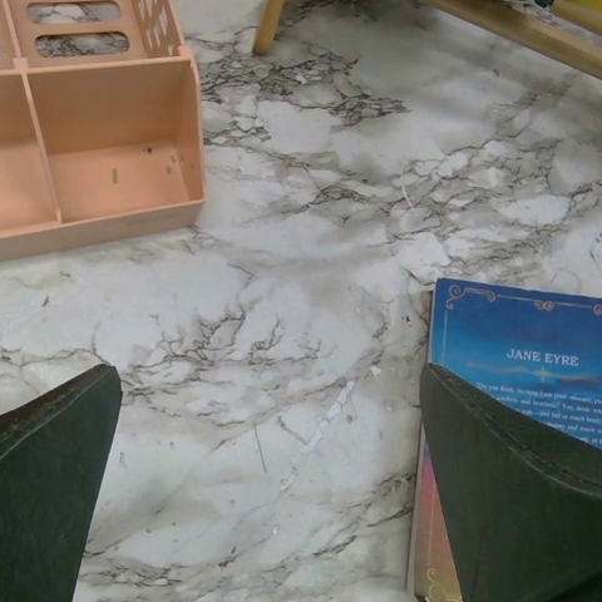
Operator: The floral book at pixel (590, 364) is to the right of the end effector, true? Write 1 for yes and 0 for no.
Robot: 1
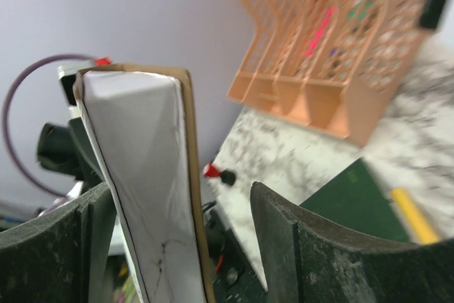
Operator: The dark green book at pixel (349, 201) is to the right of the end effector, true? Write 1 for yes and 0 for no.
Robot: 1
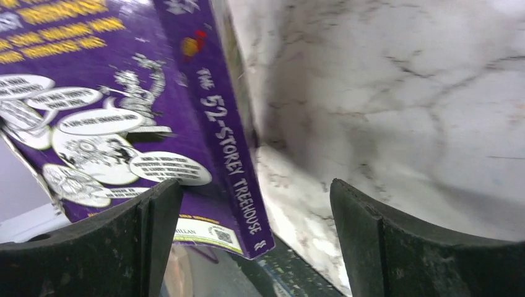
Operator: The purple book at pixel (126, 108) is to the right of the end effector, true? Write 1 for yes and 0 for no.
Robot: 0
